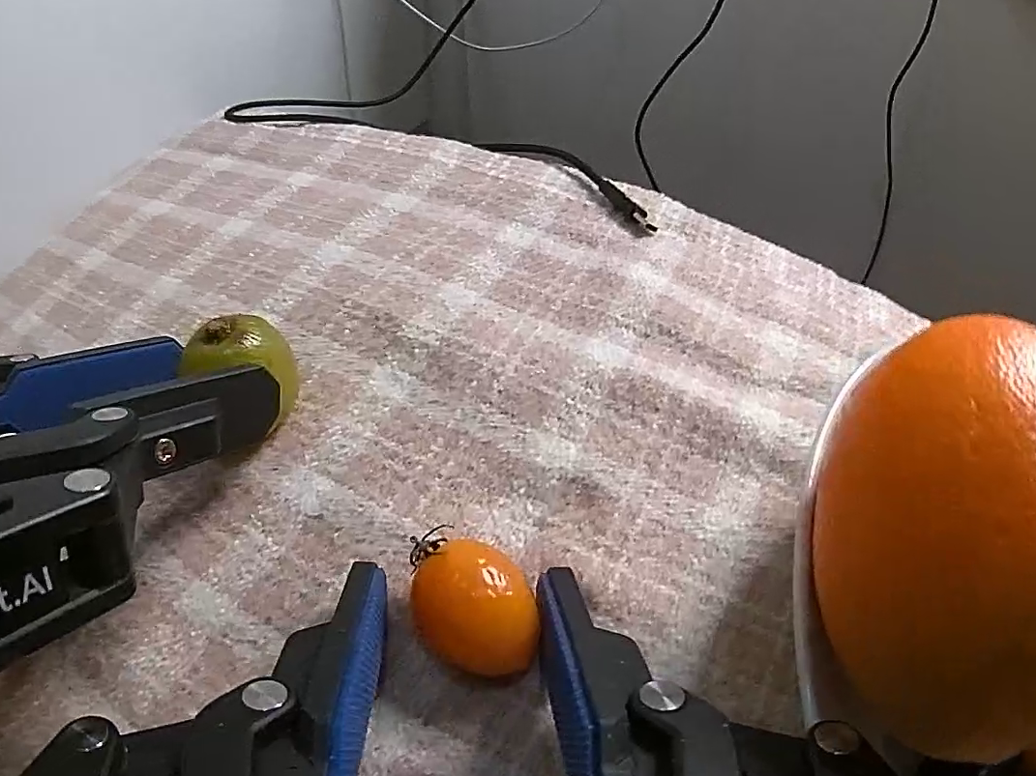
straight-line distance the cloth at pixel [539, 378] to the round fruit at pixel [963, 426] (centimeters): 12
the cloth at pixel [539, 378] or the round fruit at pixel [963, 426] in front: round fruit
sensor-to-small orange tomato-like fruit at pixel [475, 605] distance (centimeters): 11
